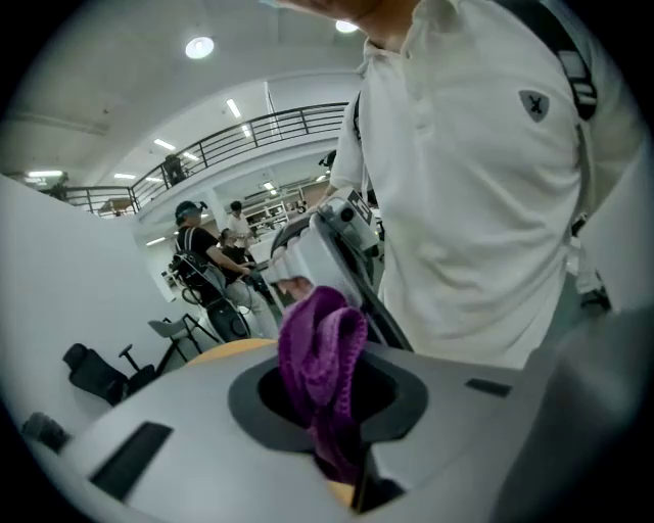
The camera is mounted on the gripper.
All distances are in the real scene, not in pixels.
the spot at (x=251, y=150) ↔ the spot at (x=295, y=124) distance	131 centimeters.
depth of the spot at (x=269, y=241)	177 centimeters.
spatial distance the spot at (x=301, y=156) to the spot at (x=255, y=342)	394 centimeters.
